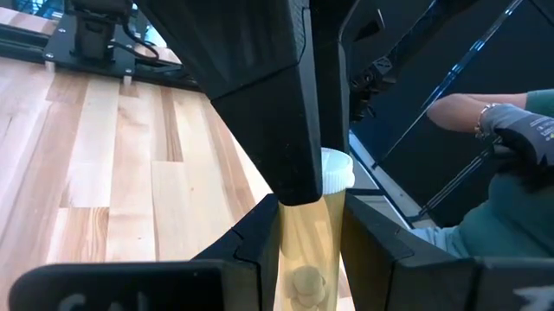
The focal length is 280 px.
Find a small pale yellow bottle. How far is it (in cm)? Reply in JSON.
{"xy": [310, 220], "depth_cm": 8.6}
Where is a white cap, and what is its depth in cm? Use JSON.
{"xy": [338, 163], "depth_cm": 8.7}
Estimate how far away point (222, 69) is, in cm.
6.4
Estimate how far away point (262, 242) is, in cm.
6.7
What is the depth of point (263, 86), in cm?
6.4
